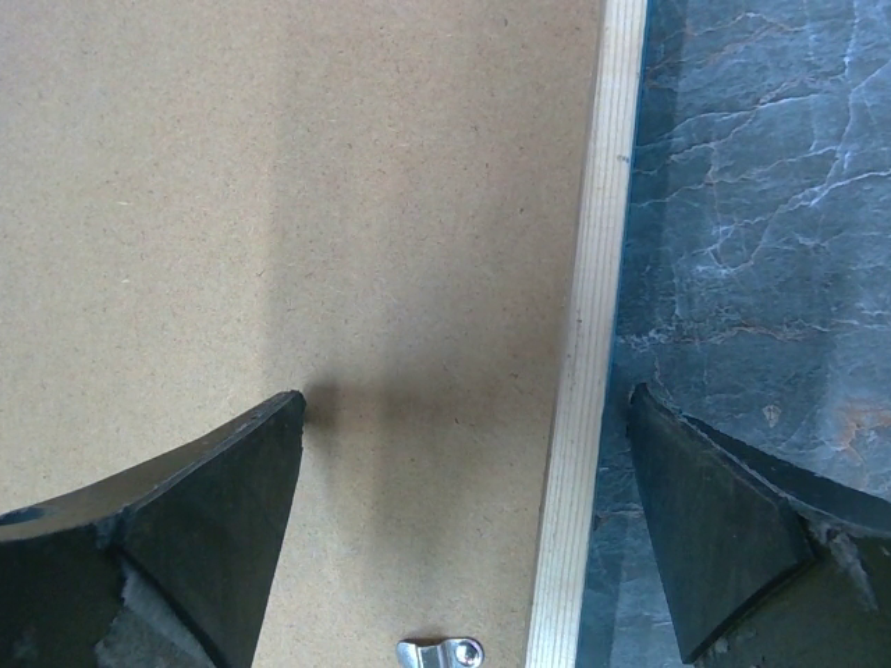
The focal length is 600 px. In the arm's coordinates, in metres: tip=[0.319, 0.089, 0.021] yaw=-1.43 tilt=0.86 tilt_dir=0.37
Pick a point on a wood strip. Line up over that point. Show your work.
Wood strip: pixel (567, 508)
Going straight down, the gripper lands at: (470, 400)
Gap right in the picture ≈ 0.025 m
Gap up in the picture ≈ -0.026 m
Picture right, in the arm's axes = (cos(yaw), sin(yaw)) = (cos(-1.43), sin(-1.43)) = (0.140, -0.990)
Picture up, in the arm's axes = (-sin(yaw), cos(yaw)) = (0.990, 0.140)
Move = gap right × picture right + gap up × picture up = 0.025 × (0.140, -0.990) + (-0.026) × (0.990, 0.140) = (-0.022, -0.028) m
Target = tip + move = (0.319, 0.089) + (-0.022, -0.028) = (0.297, 0.061) m
Length of the move = √((-0.022)² + (-0.028)²) = 0.036 m
Lined up before moving (within 0.02 m)? 0.036 ≥ 0.02, so no
